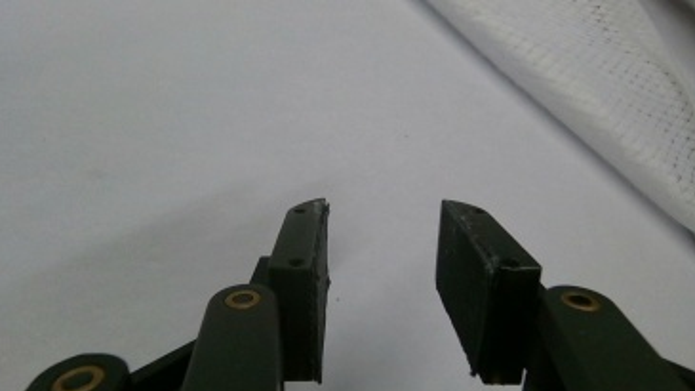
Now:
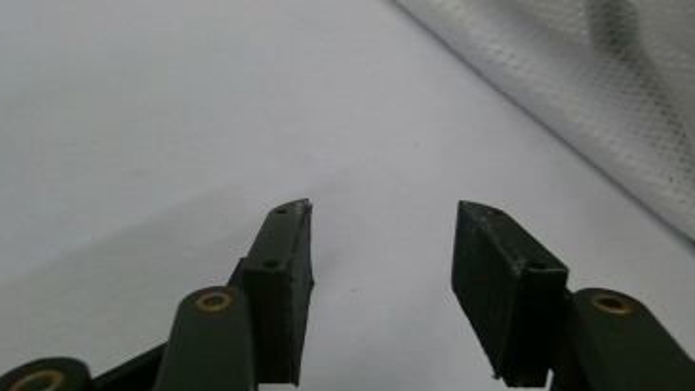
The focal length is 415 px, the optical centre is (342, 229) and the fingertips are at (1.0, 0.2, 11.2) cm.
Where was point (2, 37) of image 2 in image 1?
out of view
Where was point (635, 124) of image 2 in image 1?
[644, 106]
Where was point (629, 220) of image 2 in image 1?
[627, 212]
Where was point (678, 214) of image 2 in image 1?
[679, 203]
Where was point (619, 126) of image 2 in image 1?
[624, 109]
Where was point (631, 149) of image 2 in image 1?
[634, 134]
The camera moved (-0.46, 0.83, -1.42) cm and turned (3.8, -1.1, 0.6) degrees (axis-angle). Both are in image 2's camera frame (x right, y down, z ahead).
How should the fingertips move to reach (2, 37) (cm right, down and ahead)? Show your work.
Match in image 1: out of view, so can't triangulate
Depth by eye: about 13.6 cm
Right of the camera: about -11.3 cm
Down from the camera: about -6.4 cm
Offset = (right, down, depth) - fingertips = (-11.3, -6.4, 13.6) - (1.0, 0.2, 11.2) = (-12.3, -6.6, 2.4) cm
Is that point where the fingertips would close? no
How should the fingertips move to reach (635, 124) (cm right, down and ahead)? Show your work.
Match in image 1: (644, 106)
Lens distortion: small, but the parallax is too slight for a reliable depth
Depth by eye: about 24.4 cm
Right of the camera: about 17.4 cm
Down from the camera: about -6.2 cm
Offset = (right, down, depth) - fingertips = (17.4, -6.2, 24.4) - (1.0, 0.2, 11.2) = (16.4, -6.4, 13.2) cm
Is that point where the fingertips would close? no
